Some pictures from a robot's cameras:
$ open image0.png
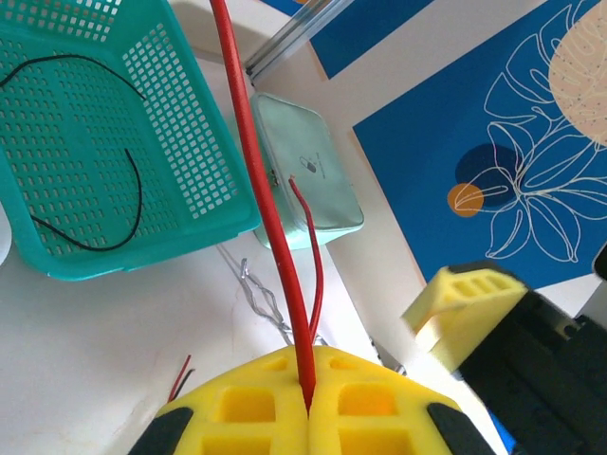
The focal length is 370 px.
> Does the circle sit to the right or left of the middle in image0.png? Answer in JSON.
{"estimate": "right"}
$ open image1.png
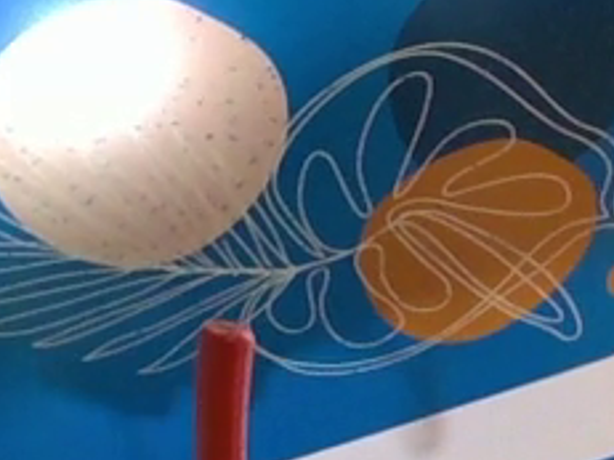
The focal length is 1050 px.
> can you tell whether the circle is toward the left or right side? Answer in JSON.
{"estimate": "left"}
